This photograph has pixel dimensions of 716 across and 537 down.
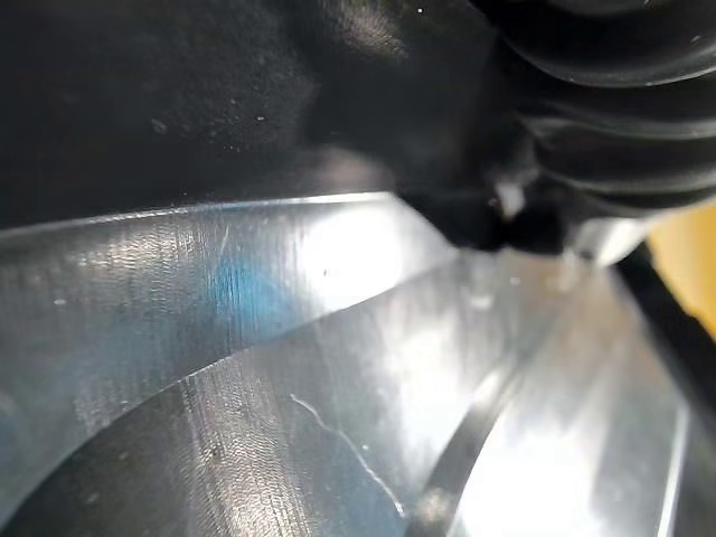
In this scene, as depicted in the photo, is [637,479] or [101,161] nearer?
[101,161]

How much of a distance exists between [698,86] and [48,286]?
9.3 centimetres

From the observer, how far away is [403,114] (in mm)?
63

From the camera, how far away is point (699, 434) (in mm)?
139

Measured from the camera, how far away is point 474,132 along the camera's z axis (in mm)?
72

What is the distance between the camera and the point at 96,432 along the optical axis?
42 millimetres

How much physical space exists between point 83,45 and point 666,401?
0.196 meters

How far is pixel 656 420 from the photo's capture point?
0.135 metres

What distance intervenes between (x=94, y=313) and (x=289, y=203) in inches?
1.32

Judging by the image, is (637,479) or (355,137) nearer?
(355,137)

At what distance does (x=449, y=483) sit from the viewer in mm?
84

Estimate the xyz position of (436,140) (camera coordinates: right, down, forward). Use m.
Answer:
(0.014, -0.029, 0.070)

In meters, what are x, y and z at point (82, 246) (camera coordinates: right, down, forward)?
(-0.037, -0.004, 0.043)

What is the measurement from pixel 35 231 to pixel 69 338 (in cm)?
1.4

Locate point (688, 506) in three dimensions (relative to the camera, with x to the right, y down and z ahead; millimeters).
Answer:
(128, 90, 134)

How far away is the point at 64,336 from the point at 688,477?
20.7 centimetres

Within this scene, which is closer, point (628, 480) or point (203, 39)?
point (203, 39)

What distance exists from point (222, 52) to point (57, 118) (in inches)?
0.81

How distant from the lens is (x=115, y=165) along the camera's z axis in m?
0.043

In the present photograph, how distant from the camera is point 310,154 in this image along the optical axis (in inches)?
2.33

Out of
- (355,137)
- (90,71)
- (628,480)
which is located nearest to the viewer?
(90,71)

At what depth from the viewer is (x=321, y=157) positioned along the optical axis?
6.1 centimetres

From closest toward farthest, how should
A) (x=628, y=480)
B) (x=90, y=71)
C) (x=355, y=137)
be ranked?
(x=90, y=71) < (x=355, y=137) < (x=628, y=480)
